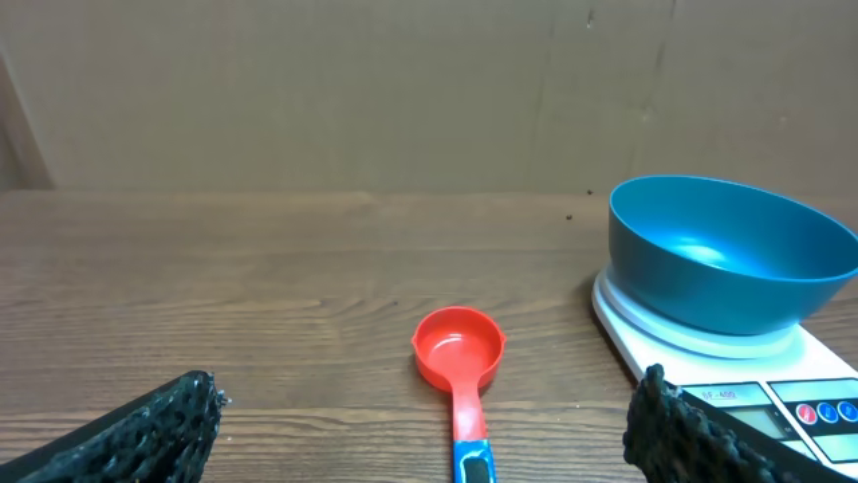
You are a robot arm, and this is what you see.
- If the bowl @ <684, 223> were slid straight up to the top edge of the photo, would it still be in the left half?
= no
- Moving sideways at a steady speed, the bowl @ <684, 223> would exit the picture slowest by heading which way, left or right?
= left
